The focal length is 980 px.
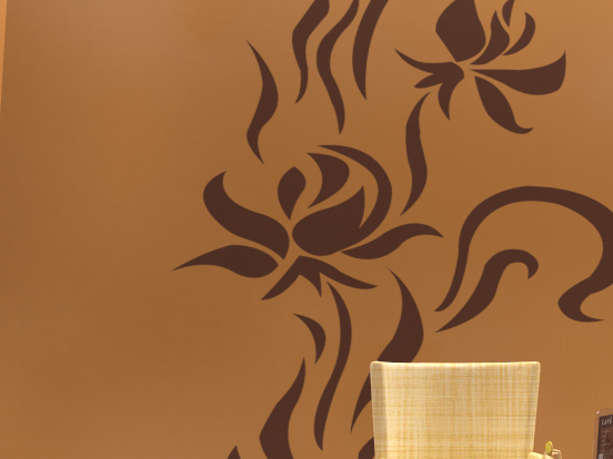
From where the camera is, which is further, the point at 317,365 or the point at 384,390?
the point at 317,365

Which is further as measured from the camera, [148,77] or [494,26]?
[494,26]

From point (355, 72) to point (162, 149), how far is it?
881mm

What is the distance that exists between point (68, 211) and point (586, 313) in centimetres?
231

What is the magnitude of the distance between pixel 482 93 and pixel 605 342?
4.17 ft

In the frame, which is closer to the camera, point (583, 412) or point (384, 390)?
point (384, 390)

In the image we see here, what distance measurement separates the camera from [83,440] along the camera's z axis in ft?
13.1

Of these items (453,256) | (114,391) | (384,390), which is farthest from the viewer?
(453,256)

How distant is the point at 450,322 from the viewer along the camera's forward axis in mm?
4298

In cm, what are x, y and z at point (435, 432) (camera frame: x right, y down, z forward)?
(50, 79, 379)

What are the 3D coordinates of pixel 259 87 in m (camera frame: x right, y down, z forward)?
(-0.20, -0.59, 4.12)

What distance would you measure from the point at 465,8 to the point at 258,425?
79.2 inches

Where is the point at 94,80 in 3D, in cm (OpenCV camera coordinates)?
(-85, -60, 399)

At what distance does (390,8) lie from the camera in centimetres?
423

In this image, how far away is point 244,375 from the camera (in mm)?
4123

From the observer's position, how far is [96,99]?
3.99 m

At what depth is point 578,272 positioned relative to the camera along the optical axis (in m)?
4.42

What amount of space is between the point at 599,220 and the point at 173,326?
196 centimetres

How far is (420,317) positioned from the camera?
4.27 m

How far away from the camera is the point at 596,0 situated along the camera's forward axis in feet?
14.5

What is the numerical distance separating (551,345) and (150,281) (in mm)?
1802

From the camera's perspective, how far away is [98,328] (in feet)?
13.1

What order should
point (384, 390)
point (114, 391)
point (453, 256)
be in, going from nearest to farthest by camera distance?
point (384, 390) → point (114, 391) → point (453, 256)
